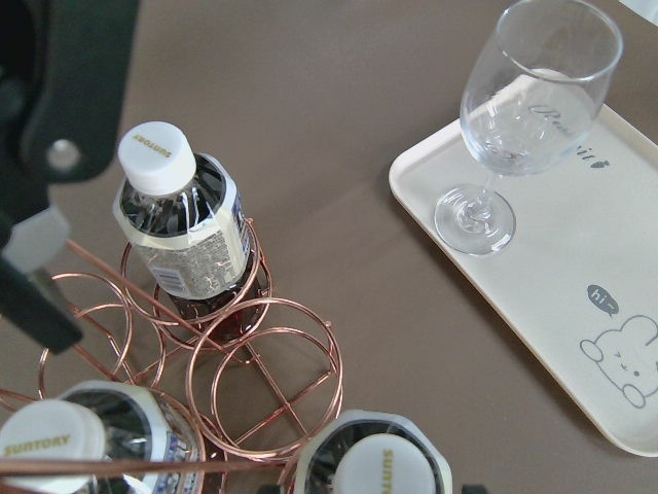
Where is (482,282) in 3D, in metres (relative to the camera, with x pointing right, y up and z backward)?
(0.126, -0.031, -0.393)

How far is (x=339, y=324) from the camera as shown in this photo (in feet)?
1.267

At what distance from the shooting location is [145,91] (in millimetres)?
507

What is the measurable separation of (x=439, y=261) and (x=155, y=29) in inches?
16.52

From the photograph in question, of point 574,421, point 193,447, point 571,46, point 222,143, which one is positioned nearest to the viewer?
point 193,447

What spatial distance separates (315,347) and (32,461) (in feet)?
0.804

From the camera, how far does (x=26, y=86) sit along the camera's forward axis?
64 millimetres

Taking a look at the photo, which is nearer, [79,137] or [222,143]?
[79,137]

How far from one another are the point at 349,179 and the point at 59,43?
0.391 m

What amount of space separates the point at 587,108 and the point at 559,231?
0.183m

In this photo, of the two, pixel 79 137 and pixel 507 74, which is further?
pixel 507 74

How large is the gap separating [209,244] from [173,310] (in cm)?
18.0

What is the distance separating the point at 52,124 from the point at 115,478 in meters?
0.150

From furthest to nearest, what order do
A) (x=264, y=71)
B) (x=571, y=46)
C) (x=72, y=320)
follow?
1. (x=264, y=71)
2. (x=571, y=46)
3. (x=72, y=320)

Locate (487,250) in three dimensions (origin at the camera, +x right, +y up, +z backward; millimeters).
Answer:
(133, -4, -403)

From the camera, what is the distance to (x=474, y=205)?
0.413 m

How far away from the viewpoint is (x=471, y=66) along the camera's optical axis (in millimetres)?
497

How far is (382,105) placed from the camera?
1.578 feet

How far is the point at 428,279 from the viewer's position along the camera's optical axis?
399 mm

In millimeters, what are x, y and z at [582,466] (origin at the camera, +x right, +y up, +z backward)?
(177, -155, -333)

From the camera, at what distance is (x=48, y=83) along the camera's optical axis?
6.2 cm

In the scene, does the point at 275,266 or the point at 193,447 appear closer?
the point at 193,447

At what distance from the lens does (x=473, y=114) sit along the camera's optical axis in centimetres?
27.7
